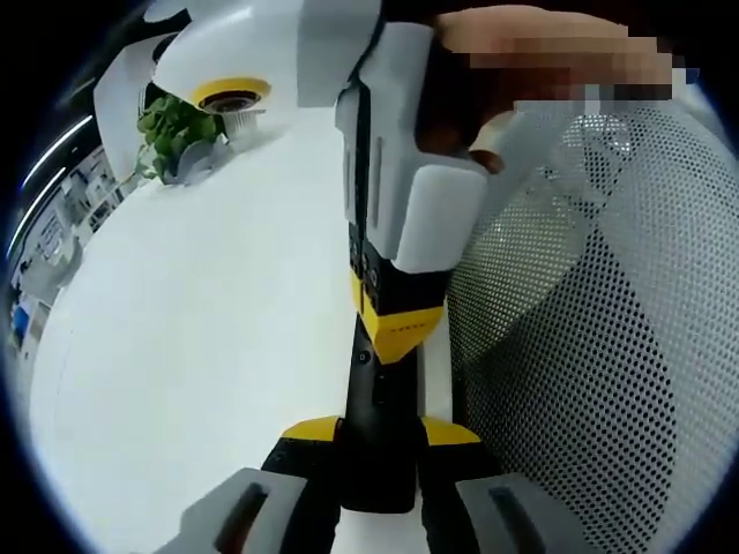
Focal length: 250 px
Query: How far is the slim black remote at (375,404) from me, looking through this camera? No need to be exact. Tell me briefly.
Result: The slim black remote at (375,404) sits about 0.11 m away.
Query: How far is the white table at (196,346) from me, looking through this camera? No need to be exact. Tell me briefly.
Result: The white table at (196,346) sits about 0.15 m away.
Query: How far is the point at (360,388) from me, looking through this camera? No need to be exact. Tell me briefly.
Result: The point at (360,388) sits about 0.12 m away.
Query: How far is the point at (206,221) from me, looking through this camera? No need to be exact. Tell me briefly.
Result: The point at (206,221) sits about 0.25 m away.
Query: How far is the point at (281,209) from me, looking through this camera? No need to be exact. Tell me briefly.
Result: The point at (281,209) sits about 0.25 m away.
